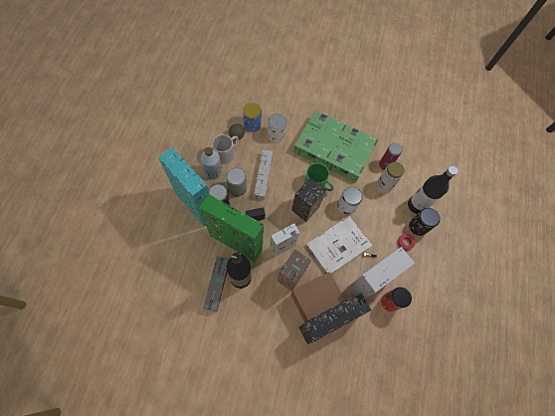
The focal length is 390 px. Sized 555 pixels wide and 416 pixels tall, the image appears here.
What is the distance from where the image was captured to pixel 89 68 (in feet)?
5.61

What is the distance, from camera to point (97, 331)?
1309 mm

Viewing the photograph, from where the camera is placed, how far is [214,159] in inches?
55.94

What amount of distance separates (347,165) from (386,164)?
15.7cm

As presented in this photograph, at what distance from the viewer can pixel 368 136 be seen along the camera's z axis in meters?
1.57

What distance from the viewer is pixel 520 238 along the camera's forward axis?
1508 mm

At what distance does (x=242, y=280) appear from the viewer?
1251 mm

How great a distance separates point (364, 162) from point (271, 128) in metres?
0.39

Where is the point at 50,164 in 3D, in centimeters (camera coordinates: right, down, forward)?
(-91.6, -17.5, 152.7)

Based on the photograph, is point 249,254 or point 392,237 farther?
point 392,237

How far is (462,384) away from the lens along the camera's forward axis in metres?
1.31

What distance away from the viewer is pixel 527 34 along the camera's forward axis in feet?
6.21

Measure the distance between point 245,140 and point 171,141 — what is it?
30.6cm

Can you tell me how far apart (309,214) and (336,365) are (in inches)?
20.48

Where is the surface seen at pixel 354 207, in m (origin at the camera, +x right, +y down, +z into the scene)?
(0.283, -0.002, 1.433)

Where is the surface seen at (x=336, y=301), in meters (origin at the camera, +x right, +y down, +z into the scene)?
(0.195, 0.306, 1.293)

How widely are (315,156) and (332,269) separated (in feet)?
1.46

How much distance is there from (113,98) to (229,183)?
0.70 metres

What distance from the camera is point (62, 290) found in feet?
4.44
